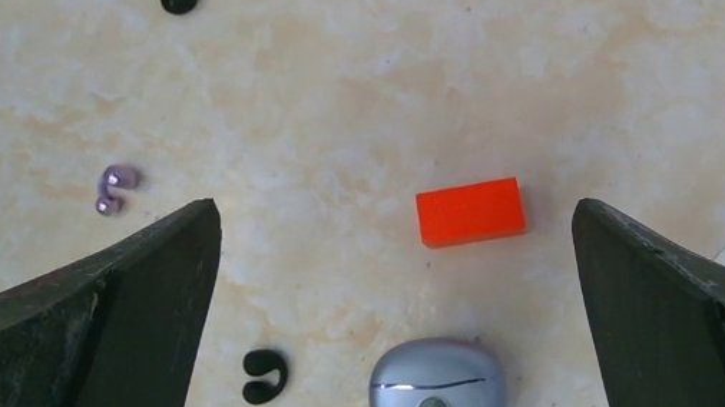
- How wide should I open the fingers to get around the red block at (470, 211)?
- ~27 mm
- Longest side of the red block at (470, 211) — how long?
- ~50 mm
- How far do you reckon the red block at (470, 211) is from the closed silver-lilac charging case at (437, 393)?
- ~83 mm
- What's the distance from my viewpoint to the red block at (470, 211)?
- ~298 mm
